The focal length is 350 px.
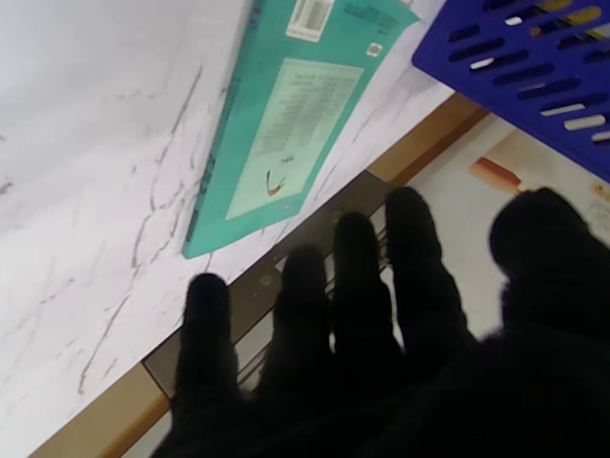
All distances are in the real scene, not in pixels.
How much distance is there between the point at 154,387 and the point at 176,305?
0.224 metres

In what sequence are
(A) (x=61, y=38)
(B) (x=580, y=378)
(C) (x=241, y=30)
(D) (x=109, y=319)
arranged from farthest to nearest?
1. (D) (x=109, y=319)
2. (C) (x=241, y=30)
3. (A) (x=61, y=38)
4. (B) (x=580, y=378)

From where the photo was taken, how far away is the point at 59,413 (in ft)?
0.912

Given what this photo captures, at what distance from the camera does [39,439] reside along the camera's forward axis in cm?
28.0

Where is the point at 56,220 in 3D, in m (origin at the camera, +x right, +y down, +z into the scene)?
(-0.116, -0.004, 0.162)

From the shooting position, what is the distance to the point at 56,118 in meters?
0.133

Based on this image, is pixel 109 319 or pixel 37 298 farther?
pixel 109 319

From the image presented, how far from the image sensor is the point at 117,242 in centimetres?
20.6

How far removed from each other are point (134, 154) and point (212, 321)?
0.110 m

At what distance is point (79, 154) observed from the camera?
0.150m

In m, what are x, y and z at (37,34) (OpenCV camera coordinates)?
(-0.086, -0.063, 0.111)

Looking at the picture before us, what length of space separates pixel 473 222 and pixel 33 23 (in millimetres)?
830

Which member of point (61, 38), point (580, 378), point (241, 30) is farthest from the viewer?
point (241, 30)

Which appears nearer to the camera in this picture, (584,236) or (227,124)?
(584,236)

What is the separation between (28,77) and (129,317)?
0.200 m

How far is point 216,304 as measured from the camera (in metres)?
0.111

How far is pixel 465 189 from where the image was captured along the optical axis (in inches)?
33.14

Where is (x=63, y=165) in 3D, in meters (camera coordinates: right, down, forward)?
(-0.102, -0.027, 0.147)

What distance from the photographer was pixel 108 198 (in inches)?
7.03

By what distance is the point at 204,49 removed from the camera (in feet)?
0.548

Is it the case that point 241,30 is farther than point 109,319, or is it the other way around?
point 109,319

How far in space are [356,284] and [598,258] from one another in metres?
0.060
